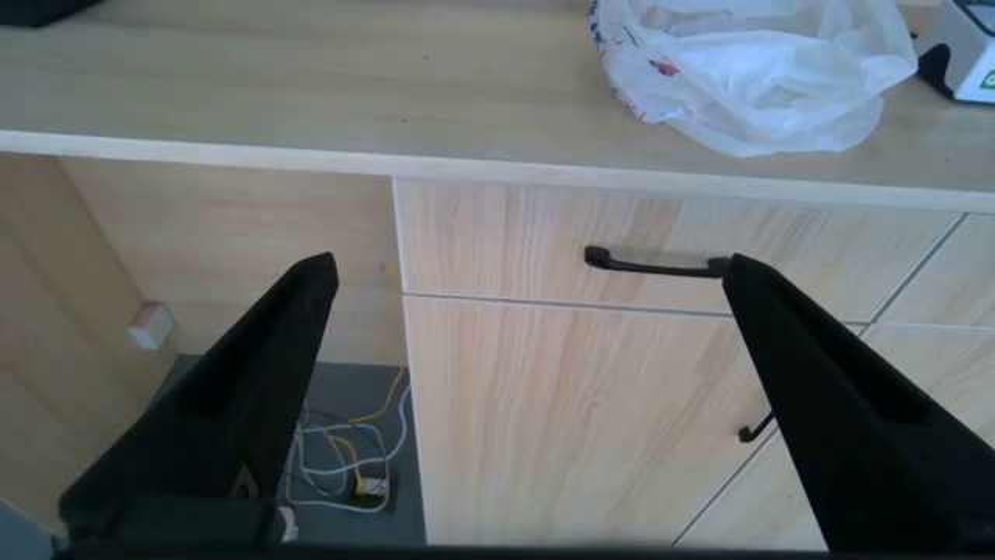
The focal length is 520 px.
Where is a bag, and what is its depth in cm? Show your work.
Pixel: (747, 63)
Opposite edges: (608, 79), (907, 79)
Apparent size = 907 - 608 = 299 px
Real size ≈ 20.9 cm
Depth = focal length * real size / apparent size = 520 * 20.9 / 299 = 36.3 cm
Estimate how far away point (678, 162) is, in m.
0.383
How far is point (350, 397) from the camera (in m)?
1.251
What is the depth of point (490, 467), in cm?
70.8
